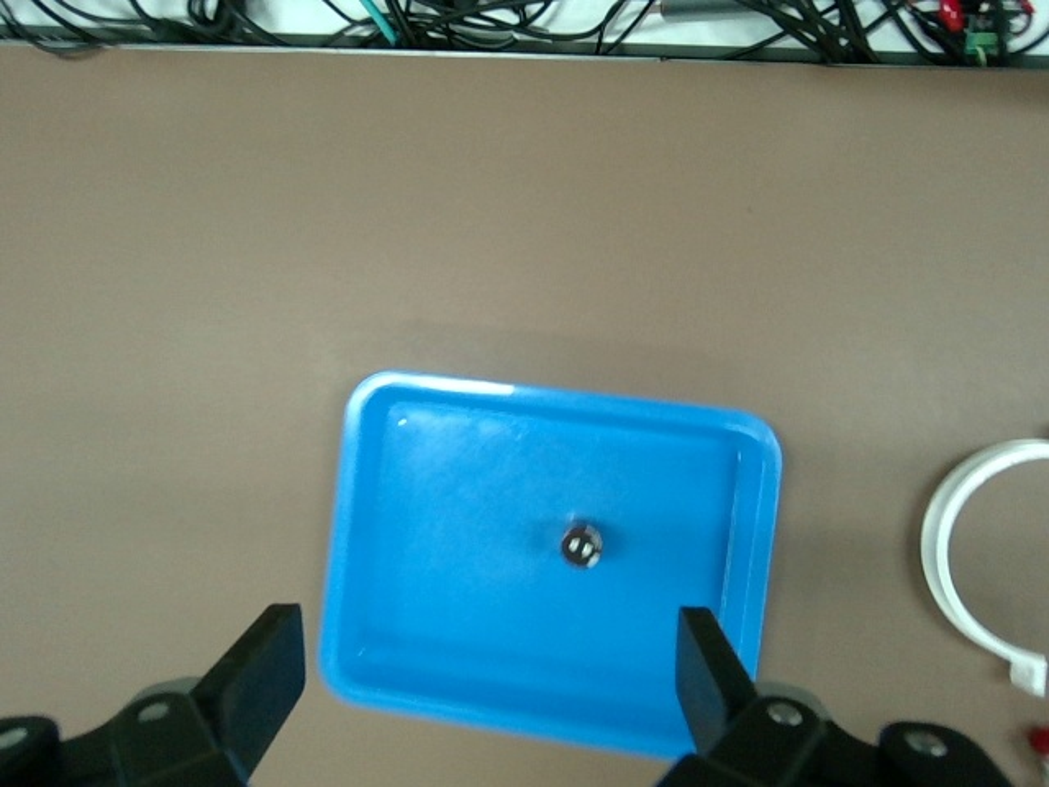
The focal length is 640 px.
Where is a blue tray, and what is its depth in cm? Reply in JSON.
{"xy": [461, 615], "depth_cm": 51.6}
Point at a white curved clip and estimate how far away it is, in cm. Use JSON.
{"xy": [1000, 458], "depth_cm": 45.8}
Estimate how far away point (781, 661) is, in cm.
49.5
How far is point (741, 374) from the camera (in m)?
0.498
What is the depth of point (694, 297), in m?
0.501
